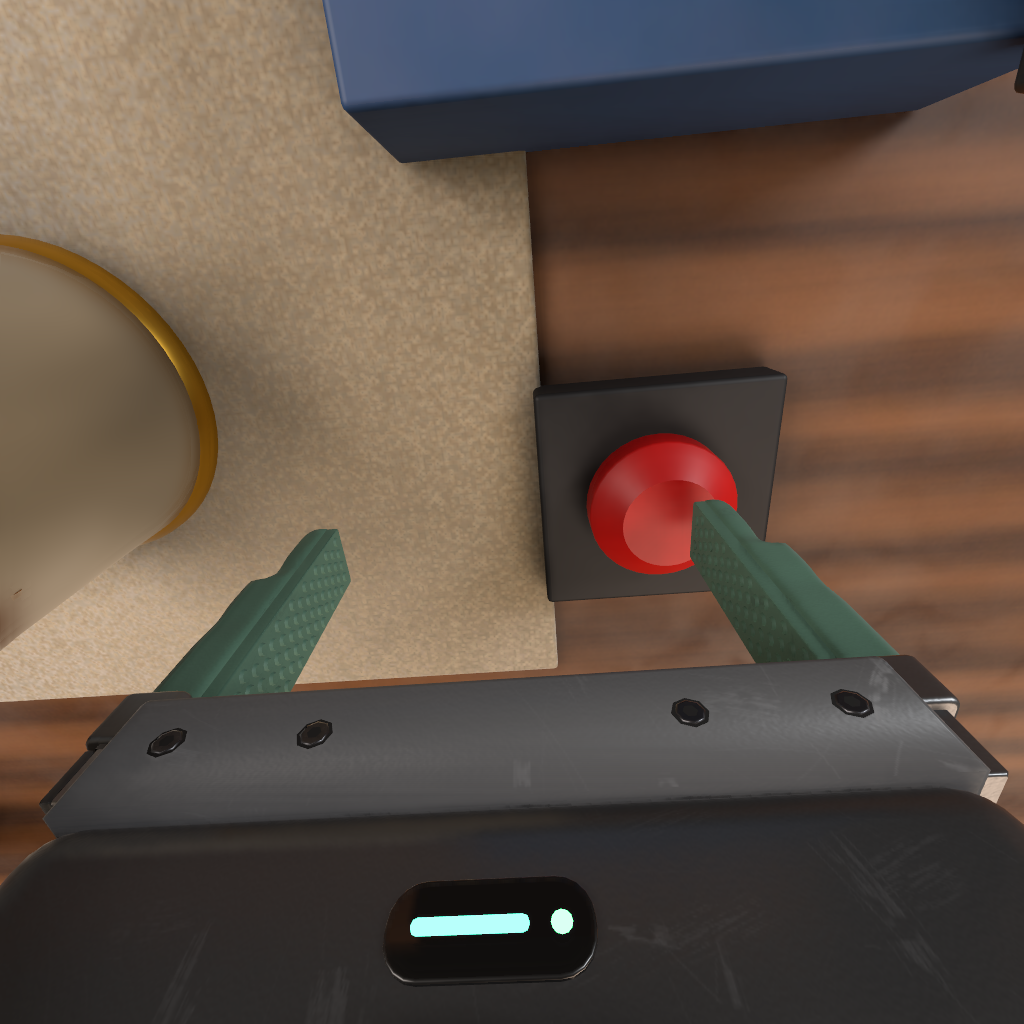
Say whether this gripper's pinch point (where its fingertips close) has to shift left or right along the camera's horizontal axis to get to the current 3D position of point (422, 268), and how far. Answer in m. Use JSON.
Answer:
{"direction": "left", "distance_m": 0.031}

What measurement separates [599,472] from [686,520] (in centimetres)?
3.4

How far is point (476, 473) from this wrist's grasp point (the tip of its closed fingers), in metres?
0.047

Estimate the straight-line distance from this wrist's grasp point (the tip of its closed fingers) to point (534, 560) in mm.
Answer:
54

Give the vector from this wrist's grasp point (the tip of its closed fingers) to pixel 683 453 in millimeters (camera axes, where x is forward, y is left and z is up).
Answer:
(5, -56, 29)

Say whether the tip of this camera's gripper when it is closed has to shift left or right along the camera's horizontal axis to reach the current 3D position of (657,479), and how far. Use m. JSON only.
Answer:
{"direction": "right", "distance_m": 0.046}

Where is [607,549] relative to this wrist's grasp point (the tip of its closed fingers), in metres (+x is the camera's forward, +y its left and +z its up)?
(0.021, -0.033, -0.004)

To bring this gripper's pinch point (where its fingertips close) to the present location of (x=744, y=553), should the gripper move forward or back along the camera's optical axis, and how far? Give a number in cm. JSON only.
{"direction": "back", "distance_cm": 3.7}

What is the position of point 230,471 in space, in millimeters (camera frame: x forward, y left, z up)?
(201, 111, 16)

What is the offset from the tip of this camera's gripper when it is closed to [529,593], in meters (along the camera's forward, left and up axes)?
(0.060, -0.007, -0.026)

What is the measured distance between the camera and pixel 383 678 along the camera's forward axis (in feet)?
0.803

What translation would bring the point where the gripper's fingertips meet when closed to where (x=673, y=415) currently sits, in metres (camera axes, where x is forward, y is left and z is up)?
(0.013, -0.055, 0.043)

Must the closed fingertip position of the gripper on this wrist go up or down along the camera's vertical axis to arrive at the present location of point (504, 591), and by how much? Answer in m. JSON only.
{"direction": "down", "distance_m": 0.025}

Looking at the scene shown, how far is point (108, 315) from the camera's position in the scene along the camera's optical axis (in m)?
0.160

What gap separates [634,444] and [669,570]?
4.8 centimetres

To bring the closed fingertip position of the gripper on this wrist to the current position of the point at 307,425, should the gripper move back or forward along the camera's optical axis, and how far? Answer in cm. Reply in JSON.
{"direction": "forward", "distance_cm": 2.9}

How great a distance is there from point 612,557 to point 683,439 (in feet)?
0.159

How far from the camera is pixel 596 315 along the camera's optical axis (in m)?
0.180

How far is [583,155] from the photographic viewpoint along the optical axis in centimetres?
16.0

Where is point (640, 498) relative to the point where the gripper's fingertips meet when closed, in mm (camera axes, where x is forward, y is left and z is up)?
(5, -41, 14)
